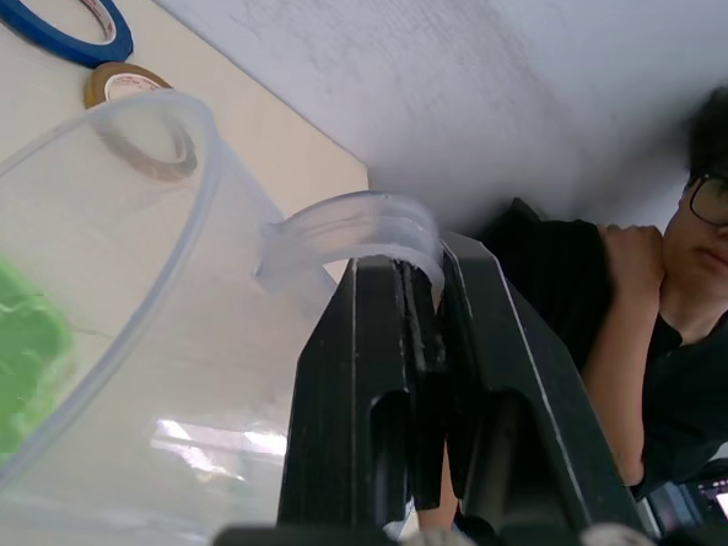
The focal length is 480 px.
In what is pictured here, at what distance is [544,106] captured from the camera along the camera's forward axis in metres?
0.706

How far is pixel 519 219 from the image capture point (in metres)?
0.869

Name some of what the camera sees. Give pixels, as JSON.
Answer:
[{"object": "cup", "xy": [114, 314]}]

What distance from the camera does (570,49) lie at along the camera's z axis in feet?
2.034

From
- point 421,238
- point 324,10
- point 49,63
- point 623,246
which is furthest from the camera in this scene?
point 623,246

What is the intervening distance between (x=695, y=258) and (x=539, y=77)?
0.355m

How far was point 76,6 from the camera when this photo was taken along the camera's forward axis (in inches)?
16.06

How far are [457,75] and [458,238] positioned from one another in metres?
0.632

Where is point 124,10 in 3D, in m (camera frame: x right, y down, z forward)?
(-0.233, -0.256, 0.465)

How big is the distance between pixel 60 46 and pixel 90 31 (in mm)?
46

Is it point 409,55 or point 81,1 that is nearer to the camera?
point 81,1

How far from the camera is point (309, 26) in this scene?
0.563 m

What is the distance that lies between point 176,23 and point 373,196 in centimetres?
53.9

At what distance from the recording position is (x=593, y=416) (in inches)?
2.48

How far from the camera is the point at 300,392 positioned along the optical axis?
63 millimetres

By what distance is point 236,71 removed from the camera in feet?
1.891

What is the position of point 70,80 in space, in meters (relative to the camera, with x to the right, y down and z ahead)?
(-0.231, -0.151, 0.376)

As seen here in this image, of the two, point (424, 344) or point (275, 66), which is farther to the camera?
point (275, 66)
